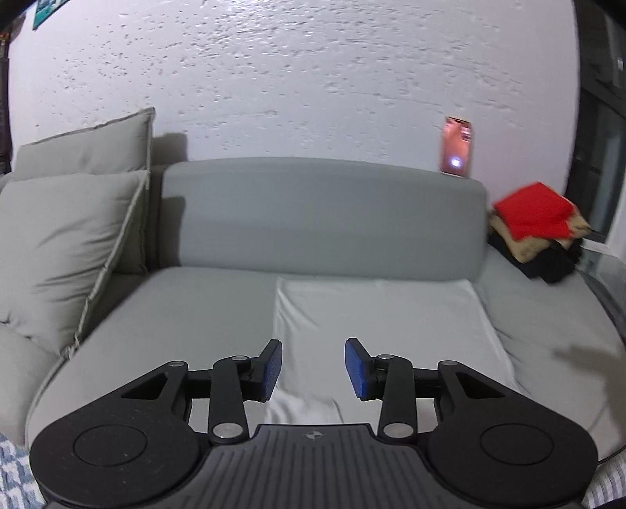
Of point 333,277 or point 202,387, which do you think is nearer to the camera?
point 202,387

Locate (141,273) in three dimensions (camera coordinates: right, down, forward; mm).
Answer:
(-445, 7, 655)

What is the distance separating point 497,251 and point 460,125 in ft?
1.11

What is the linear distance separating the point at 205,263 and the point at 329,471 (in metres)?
0.71

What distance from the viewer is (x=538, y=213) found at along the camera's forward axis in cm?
52.1

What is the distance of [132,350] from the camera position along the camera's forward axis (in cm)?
40.7

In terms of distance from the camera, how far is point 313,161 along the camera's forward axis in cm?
64.6

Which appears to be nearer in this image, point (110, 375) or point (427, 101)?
point (110, 375)

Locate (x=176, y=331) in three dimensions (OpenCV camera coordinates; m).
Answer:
(-0.238, 0.106, 0.458)

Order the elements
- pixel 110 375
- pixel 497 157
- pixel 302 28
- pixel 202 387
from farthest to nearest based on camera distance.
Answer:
pixel 497 157, pixel 302 28, pixel 110 375, pixel 202 387

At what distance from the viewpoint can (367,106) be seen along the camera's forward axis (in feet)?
2.11

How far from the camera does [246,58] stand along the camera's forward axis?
60.1cm

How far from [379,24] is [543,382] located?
0.84m

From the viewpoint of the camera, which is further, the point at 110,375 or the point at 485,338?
the point at 485,338

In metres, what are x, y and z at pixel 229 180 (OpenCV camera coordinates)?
(-0.204, -0.217, 0.663)

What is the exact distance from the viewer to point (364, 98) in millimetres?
632

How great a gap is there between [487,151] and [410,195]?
0.976ft

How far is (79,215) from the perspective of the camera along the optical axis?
480 mm

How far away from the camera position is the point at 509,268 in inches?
22.46

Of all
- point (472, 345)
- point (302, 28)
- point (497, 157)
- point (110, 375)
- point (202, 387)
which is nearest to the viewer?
point (202, 387)

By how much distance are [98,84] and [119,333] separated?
2.802 feet

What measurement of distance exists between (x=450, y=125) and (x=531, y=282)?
0.43 m

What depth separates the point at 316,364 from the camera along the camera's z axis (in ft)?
1.36
